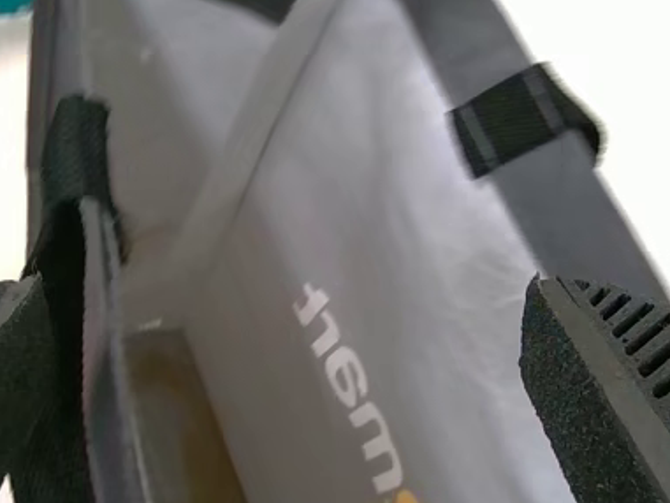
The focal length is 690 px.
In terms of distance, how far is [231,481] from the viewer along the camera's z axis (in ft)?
1.618

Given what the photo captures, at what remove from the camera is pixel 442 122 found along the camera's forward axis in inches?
9.36

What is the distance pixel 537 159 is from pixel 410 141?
0.175 ft

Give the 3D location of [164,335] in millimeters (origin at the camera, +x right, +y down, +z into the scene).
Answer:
(-123, 60, 500)

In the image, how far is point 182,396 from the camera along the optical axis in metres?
0.497

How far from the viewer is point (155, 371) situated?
49.5 cm

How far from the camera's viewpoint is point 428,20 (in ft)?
0.774

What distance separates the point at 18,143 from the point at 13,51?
99 millimetres

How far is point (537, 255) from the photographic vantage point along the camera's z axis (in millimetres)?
217

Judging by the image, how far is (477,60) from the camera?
226 mm

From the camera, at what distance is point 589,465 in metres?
0.089

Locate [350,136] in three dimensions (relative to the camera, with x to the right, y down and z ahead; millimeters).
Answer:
(6, -47, 283)

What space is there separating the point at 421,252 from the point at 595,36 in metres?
0.348

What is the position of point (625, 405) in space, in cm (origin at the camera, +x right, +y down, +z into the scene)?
(3.4, 1.8, 8.2)

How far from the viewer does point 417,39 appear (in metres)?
0.240
